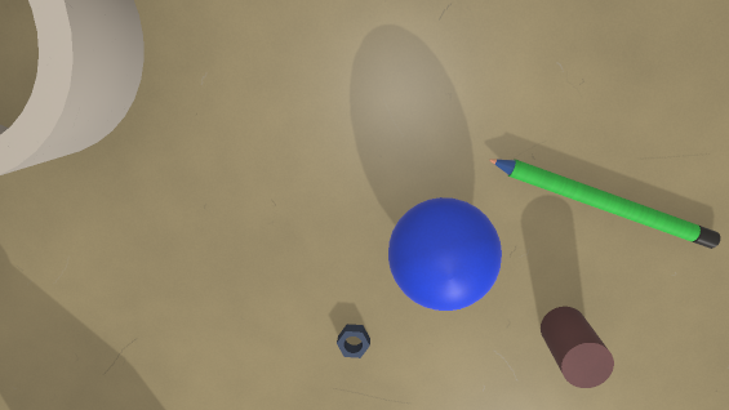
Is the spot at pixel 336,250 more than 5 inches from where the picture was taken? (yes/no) yes
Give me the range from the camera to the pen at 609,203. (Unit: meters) That's 0.209 meters.
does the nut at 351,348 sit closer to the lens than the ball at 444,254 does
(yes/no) no
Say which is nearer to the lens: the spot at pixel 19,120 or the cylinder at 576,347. That would be the spot at pixel 19,120.
